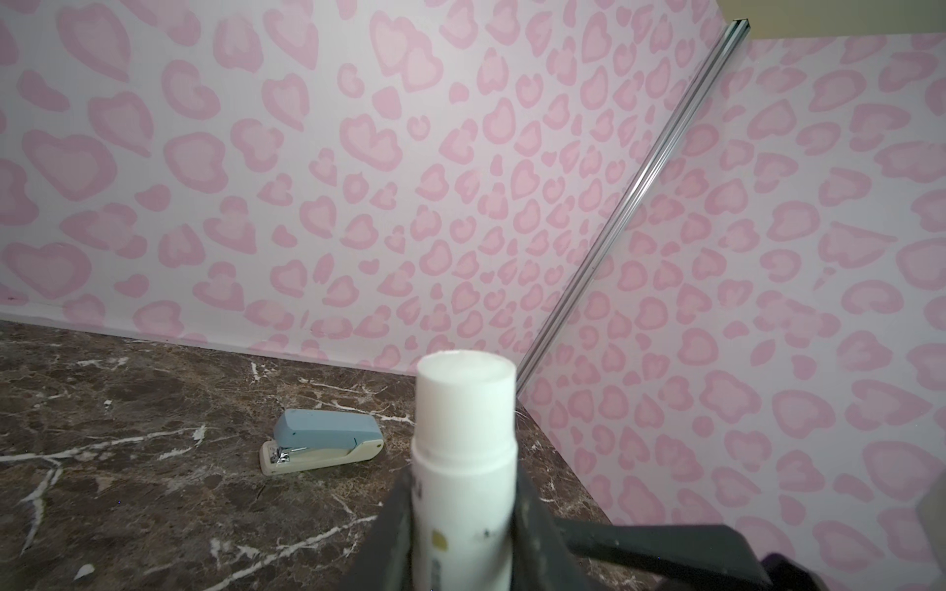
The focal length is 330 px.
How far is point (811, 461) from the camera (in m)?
0.517
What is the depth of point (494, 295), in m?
0.783
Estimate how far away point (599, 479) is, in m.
0.742
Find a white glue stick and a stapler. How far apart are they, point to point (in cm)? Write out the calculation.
White glue stick: pixel (464, 450), depth: about 6.7 cm
Stapler: pixel (317, 438), depth: about 40.6 cm
Offset across the image: about 22.2 cm
Depth offset = 40.6 - 6.7 = 33.9 cm
Straight-line distance = sqrt(offset across the image^2 + depth offset^2) = sqrt(22.2^2 + 33.9^2) = 40.5 cm
